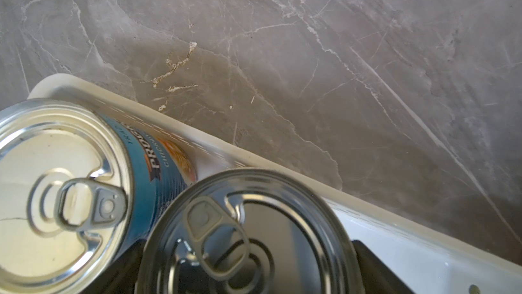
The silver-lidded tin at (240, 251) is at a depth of 0.08 m.
